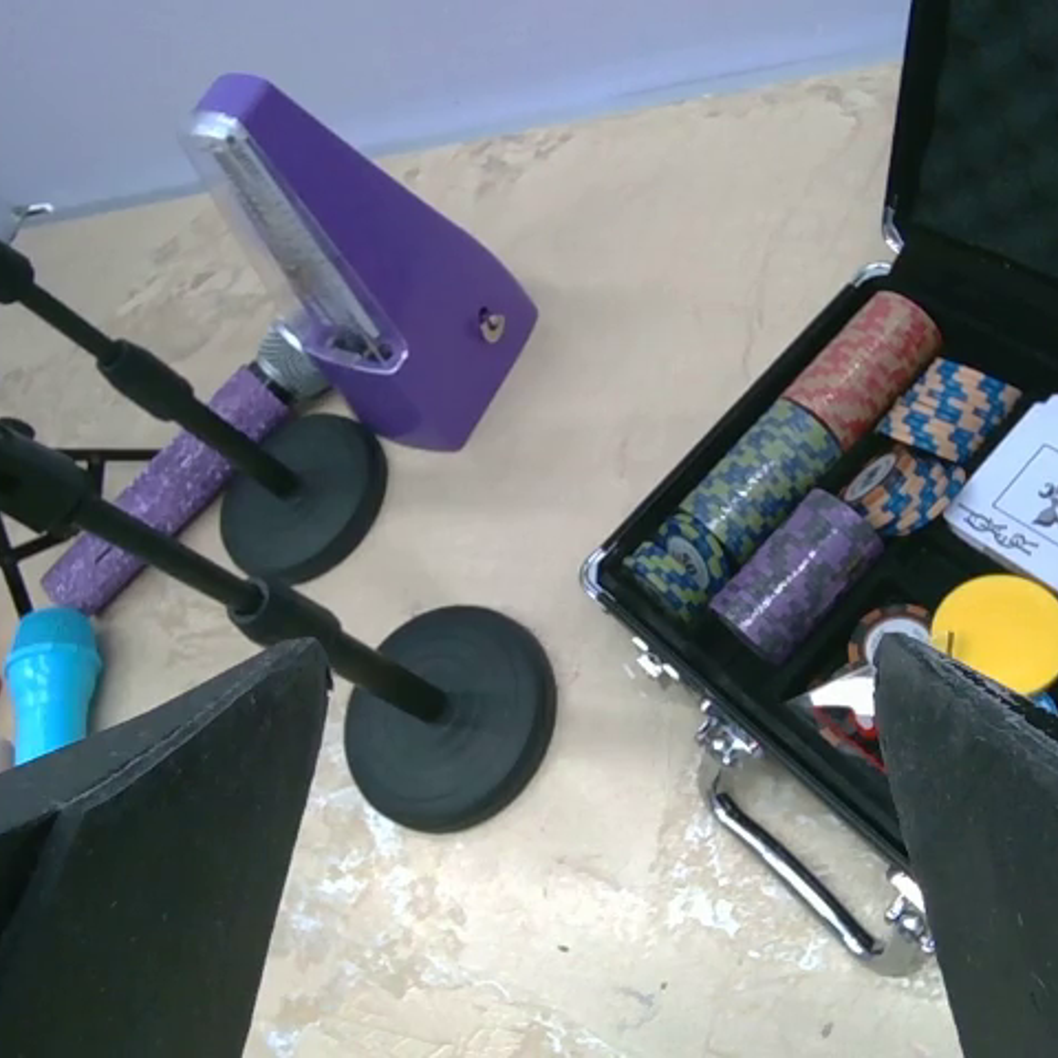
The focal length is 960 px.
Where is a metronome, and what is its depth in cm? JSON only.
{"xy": [406, 307], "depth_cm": 48.8}
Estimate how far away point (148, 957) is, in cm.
8.9
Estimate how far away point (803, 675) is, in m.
0.386
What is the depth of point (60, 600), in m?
0.569
